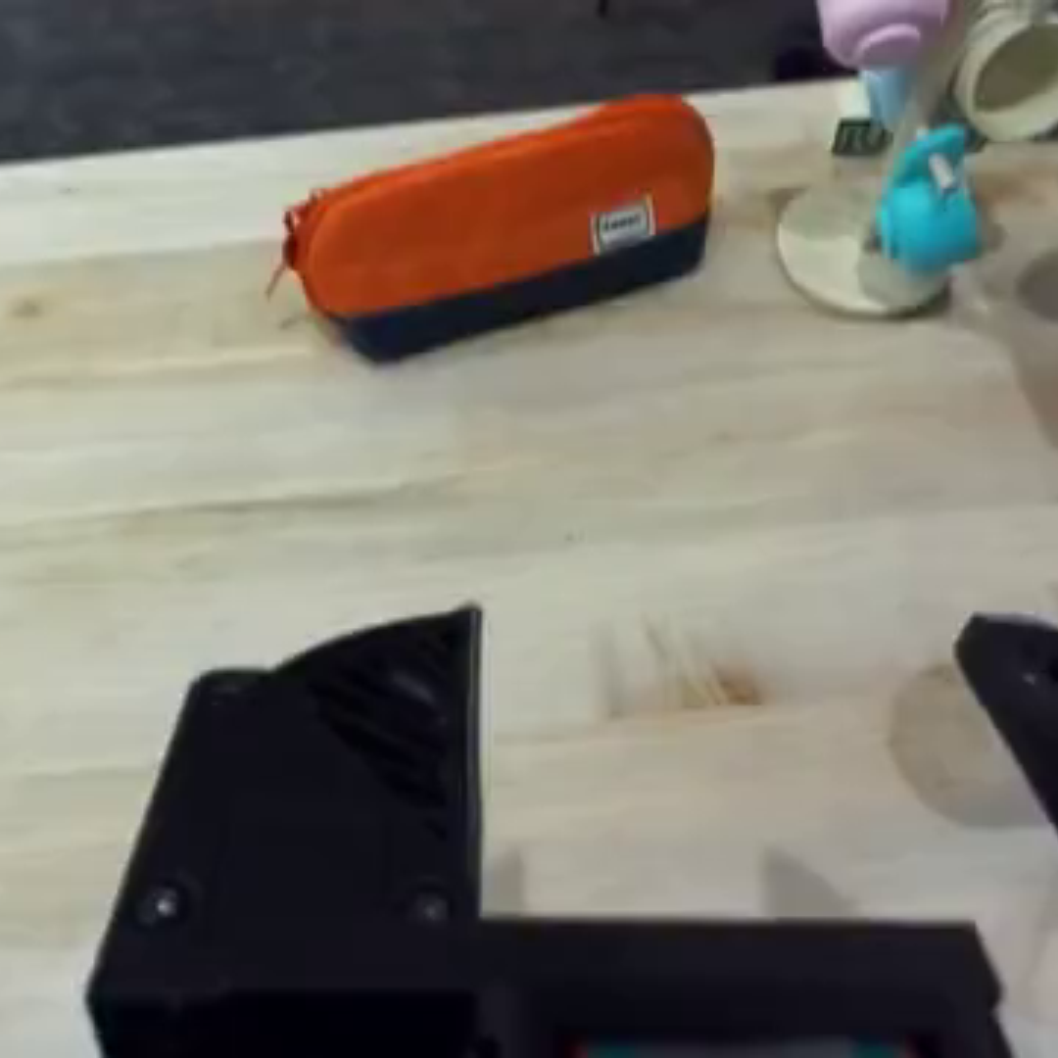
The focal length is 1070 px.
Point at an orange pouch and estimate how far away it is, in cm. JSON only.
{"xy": [504, 233], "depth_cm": 56.1}
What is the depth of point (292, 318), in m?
0.622
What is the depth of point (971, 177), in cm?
63.9
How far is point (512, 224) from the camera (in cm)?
55.8
